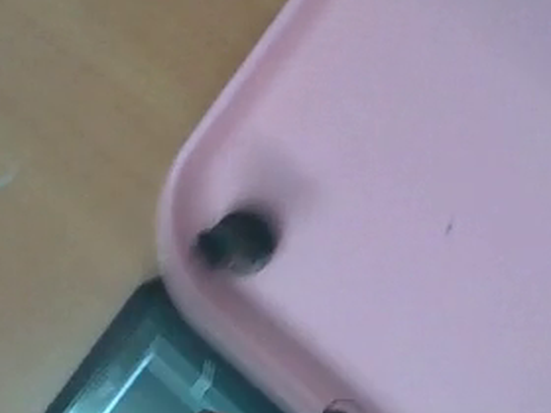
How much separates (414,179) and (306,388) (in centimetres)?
6.1

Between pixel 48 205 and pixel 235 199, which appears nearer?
pixel 235 199

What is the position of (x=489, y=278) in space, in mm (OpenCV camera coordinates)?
(54, 18, 196)

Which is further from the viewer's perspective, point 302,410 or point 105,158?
point 105,158

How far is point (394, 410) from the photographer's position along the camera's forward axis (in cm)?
20.3

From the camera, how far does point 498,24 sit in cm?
19.3

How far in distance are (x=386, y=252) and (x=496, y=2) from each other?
0.07 meters

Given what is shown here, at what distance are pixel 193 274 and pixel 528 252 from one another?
87mm

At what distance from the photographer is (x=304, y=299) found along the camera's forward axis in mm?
210

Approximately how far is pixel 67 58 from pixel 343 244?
10.2cm

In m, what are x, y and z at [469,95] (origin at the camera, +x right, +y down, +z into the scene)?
(0.049, -0.028, 0.196)

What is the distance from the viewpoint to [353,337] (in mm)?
206

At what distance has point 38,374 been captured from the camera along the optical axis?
238 millimetres

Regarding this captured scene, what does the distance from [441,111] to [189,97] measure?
0.235 feet

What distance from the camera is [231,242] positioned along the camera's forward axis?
0.619ft

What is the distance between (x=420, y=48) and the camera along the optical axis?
199mm

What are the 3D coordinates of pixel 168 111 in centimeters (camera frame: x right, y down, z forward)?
(-3.1, -2.8, 22.3)

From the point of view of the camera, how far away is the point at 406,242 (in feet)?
0.66

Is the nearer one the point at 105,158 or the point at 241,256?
the point at 241,256

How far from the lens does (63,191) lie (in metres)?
0.23

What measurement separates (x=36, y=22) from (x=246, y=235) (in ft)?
0.32
